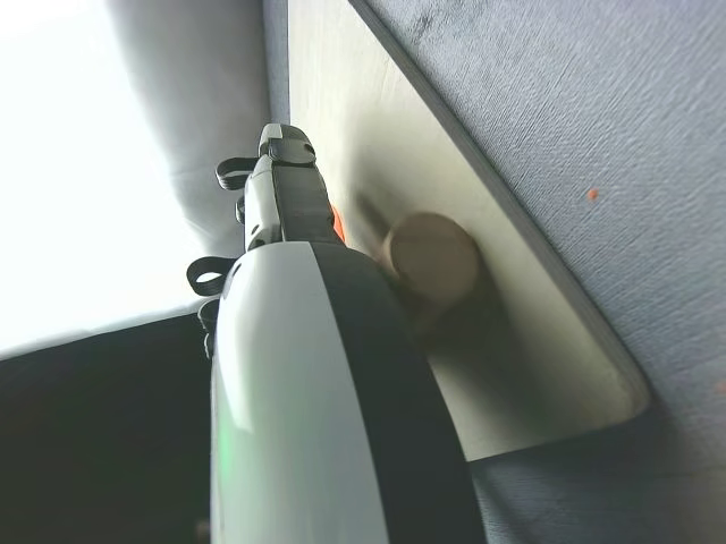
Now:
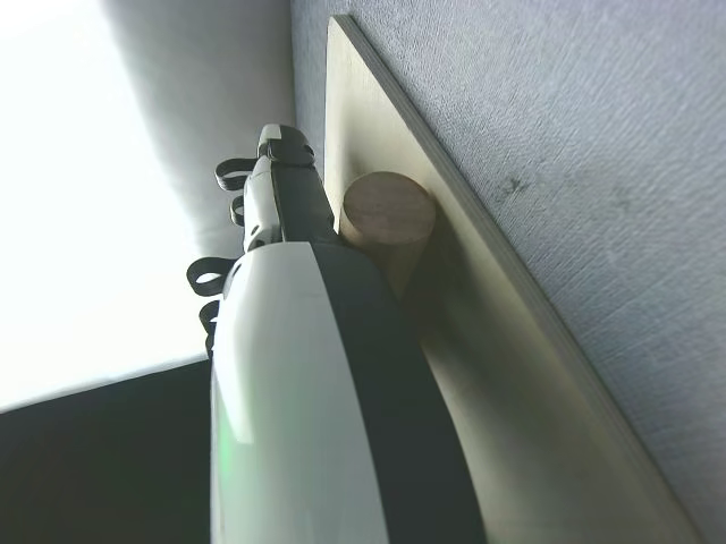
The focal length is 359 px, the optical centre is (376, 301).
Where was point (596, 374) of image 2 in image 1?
[486, 156]
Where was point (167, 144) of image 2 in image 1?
[143, 75]
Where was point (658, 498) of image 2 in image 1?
[528, 230]
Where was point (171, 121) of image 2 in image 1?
[147, 52]
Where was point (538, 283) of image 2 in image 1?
[446, 101]
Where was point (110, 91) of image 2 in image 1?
[89, 17]
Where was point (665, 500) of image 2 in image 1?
[533, 232]
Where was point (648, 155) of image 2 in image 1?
out of view
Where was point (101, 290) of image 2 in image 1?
[78, 231]
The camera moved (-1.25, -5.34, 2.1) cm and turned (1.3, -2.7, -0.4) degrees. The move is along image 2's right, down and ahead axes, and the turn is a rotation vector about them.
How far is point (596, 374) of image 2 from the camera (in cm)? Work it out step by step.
In image 1: (486, 156)
Lens distortion: small
Corrected for the turn = (486, 156) rotated by (-1.3, 2.7, 0.4) degrees = (505, 164)
Parallax in y = 164 − 374 = -210 px
Pixels from centre = 164 − 301 = -137 px
Depth = (focal length × move down − pixels from centre × move ahead) / parallax = (359 × (-5.34) − (-137) × 2.1) / (-210) = (-1917.06 − (-287.7)) / (-210) = -1629.36 / (-210) = 7.8 cm
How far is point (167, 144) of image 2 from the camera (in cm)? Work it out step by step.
In image 1: (143, 75)
Lens distortion: too large to triangulate
Depth ≈ 25.2 cm
